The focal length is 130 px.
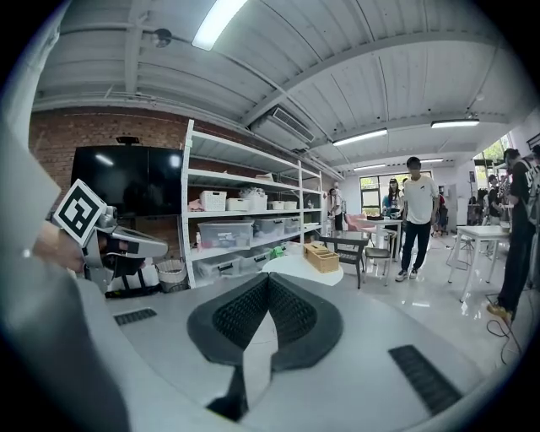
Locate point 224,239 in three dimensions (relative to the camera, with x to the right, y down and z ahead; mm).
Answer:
(-496, 273, 1345)

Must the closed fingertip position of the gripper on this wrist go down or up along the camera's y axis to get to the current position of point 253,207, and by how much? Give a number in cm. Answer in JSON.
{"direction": "up", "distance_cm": 13.8}

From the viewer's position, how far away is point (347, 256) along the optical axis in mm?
1689

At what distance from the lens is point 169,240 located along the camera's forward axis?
1492 mm

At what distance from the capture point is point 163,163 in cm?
112.8

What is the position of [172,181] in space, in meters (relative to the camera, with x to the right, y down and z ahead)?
(-1.101, -0.368, 1.219)

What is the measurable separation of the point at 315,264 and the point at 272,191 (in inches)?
80.21

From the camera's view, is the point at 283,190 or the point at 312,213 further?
the point at 312,213

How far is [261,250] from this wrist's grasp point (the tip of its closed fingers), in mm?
1838

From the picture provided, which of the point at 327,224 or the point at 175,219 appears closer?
the point at 175,219

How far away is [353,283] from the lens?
149.2 cm

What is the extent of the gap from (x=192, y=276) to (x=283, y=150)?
3.078m

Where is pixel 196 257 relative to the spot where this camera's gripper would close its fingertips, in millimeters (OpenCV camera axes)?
(-724, 377, 1022)

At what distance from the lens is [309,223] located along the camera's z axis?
3080 mm

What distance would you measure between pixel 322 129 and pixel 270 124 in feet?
3.924

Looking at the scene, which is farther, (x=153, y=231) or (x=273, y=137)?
(x=273, y=137)

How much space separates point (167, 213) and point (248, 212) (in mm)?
953

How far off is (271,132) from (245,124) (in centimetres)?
54.0

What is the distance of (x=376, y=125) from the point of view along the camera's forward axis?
198.6 centimetres

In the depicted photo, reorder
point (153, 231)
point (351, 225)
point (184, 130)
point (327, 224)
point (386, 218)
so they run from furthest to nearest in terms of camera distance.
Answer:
point (327, 224) > point (351, 225) > point (386, 218) > point (184, 130) > point (153, 231)

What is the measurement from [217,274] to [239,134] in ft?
7.892

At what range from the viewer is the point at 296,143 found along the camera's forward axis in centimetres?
275.5

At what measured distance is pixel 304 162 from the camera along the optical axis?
12.391 feet

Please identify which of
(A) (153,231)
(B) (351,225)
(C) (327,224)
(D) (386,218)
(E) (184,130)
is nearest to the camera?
(A) (153,231)

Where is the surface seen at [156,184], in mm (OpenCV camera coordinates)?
(-1236, -327, 1106)

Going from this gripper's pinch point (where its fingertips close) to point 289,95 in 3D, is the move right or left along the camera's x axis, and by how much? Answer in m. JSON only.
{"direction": "right", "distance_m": 0.298}

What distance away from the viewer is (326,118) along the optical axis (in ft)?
7.246
